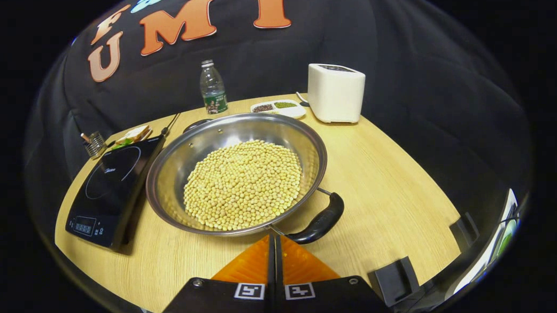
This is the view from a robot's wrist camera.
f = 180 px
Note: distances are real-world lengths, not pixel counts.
distance point (207, 270) to point (267, 105): 53.3 centimeters
camera range to point (207, 261): 15.6 centimeters
distance from camera to point (207, 270): 14.6 centimeters
farther target (point (363, 270), point (233, 155)): point (233, 155)
camera proximity point (397, 200) vs point (384, 91): point (397, 200)
camera depth of point (267, 105): 54.9 centimeters
